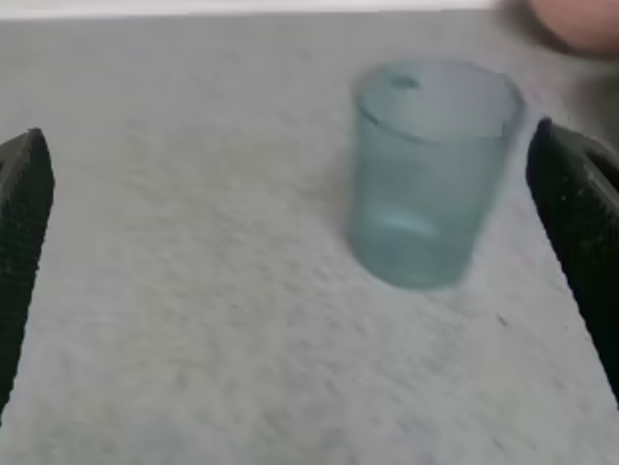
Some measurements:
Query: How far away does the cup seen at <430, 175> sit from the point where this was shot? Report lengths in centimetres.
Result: Maybe 31.5 cm.
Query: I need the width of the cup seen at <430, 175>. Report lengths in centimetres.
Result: It's about 7.5 cm across.
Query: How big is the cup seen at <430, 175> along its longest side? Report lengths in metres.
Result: It's 0.131 m long.
